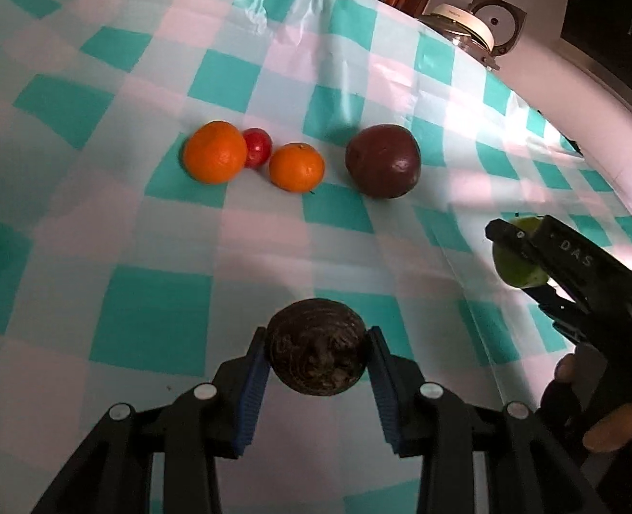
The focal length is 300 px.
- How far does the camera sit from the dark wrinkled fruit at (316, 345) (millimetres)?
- Estimated at 100 mm.
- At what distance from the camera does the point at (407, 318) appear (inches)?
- Looks like 6.8 in.
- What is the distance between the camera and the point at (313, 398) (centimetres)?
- The depth is 12.2 cm.
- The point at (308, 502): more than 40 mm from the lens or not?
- Yes
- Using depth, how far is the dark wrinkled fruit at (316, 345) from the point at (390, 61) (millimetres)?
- Just about 303 mm.
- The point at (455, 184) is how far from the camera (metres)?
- Depth: 0.300 m.
